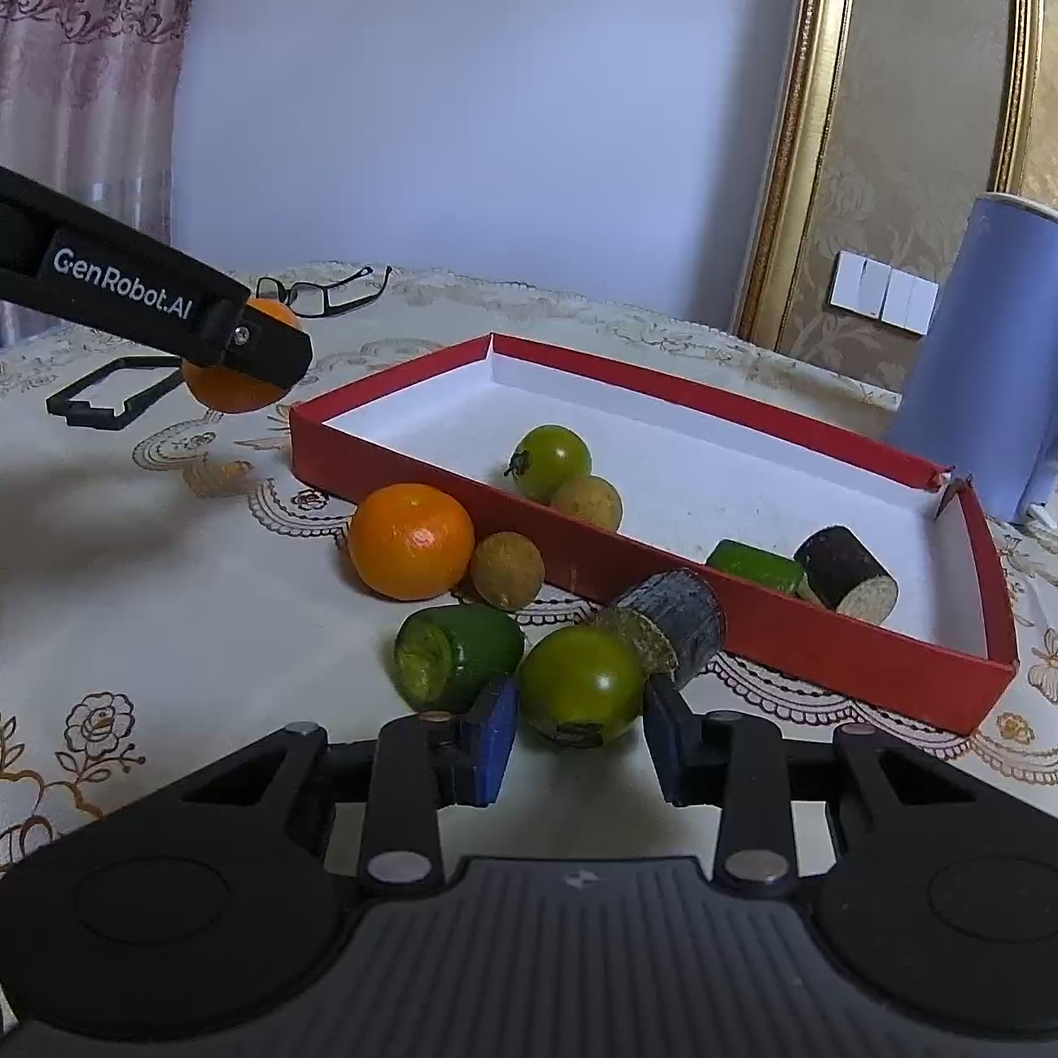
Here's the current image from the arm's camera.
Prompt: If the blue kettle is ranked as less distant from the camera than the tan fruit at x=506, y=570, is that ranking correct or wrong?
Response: wrong

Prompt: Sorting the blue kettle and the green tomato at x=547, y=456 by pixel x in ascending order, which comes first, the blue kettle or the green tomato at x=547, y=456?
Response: the green tomato

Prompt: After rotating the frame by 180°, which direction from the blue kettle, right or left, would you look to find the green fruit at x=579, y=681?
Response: right

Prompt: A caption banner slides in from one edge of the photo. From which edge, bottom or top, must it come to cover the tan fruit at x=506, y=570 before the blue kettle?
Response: bottom

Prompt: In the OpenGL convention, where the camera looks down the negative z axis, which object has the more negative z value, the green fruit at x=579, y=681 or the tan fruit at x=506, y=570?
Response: the tan fruit

